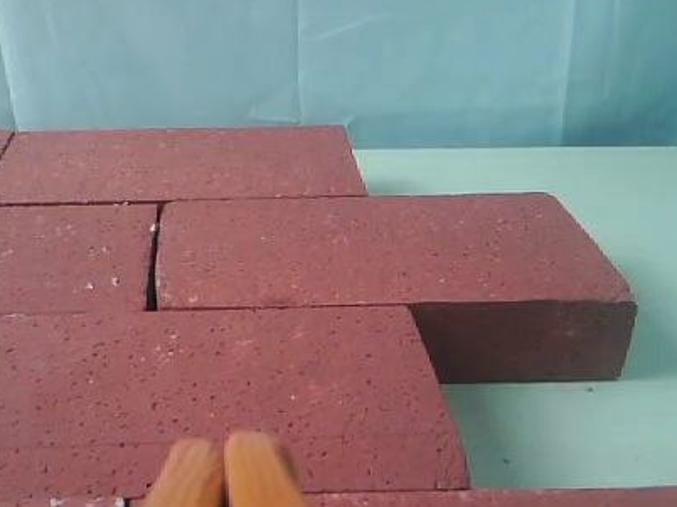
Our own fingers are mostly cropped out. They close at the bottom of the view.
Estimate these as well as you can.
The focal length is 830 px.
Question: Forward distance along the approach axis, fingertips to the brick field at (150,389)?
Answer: 21.0 cm

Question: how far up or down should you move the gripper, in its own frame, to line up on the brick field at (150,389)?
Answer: 9.5 cm down

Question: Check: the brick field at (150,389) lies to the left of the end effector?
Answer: yes

